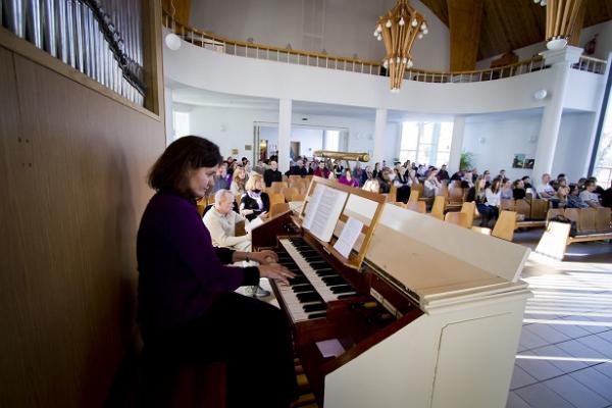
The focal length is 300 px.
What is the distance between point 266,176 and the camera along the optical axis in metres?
8.14

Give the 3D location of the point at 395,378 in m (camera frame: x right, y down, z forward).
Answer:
(0.38, 0.75, 1.27)

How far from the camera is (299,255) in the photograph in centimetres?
221

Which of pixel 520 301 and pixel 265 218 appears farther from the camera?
pixel 265 218

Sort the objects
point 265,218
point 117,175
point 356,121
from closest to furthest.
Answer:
point 117,175 < point 265,218 < point 356,121

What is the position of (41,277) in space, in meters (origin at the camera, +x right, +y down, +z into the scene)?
(-0.85, 0.24, 0.95)

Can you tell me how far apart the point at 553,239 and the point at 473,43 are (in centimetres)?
1017

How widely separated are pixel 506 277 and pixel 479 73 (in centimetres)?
1265

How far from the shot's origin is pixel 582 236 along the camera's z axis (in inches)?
207

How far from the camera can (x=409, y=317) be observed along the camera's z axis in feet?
3.96

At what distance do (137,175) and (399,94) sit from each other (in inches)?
403

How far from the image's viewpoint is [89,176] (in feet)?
4.33

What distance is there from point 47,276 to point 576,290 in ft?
17.7

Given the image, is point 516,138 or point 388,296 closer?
point 388,296

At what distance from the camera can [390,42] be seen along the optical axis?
24.2ft

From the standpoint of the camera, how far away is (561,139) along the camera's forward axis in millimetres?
10594

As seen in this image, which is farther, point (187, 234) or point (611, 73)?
point (611, 73)

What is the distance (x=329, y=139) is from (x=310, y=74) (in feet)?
32.8

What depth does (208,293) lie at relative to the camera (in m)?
1.44

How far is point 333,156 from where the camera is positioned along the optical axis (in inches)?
245

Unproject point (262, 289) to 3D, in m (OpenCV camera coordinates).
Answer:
(-0.51, 1.00, 3.47)

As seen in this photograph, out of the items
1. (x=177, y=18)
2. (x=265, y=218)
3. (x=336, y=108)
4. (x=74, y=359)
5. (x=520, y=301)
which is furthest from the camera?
(x=336, y=108)

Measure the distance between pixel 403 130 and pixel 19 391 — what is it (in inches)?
717
